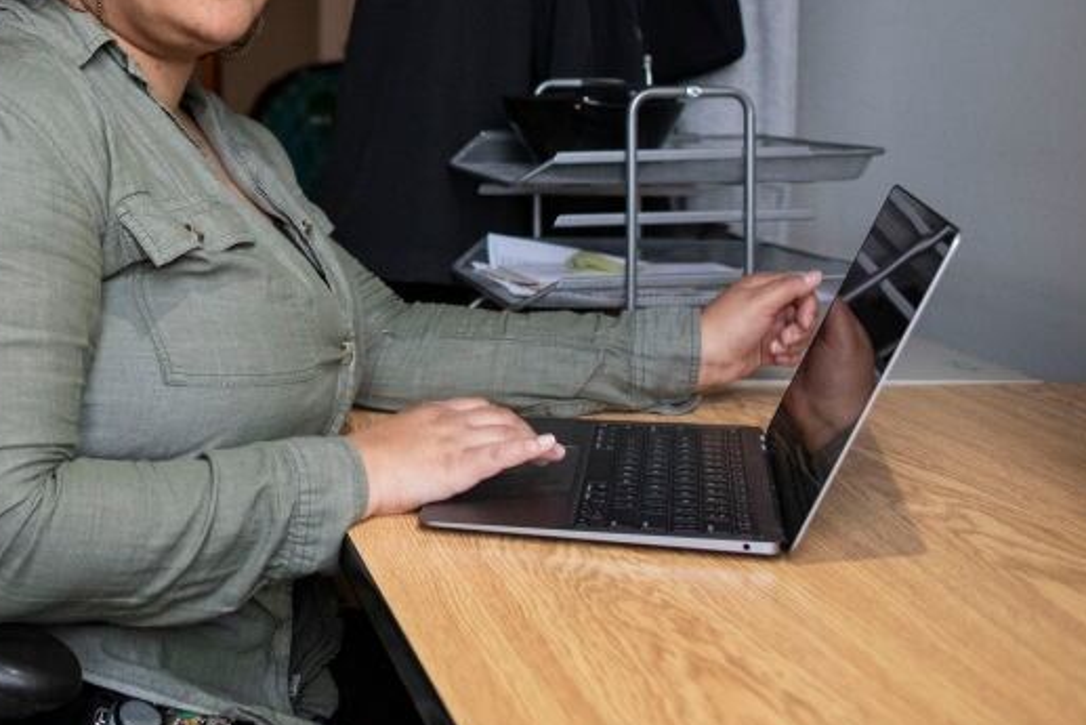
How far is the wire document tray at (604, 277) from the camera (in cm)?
180.7
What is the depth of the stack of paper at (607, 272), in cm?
185.4
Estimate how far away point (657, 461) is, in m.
1.24
